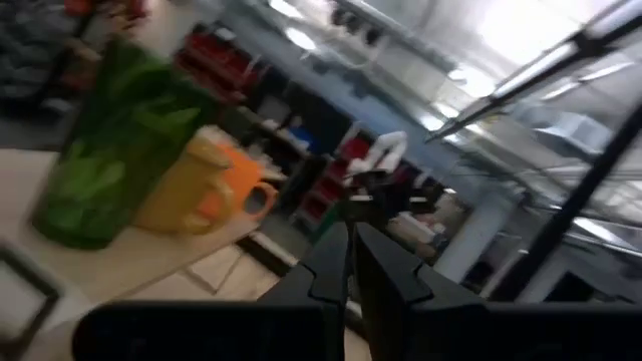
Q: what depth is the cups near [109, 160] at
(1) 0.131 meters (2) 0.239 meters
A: (2) 0.239 meters
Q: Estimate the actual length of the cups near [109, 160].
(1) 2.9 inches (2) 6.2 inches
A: (2) 6.2 inches
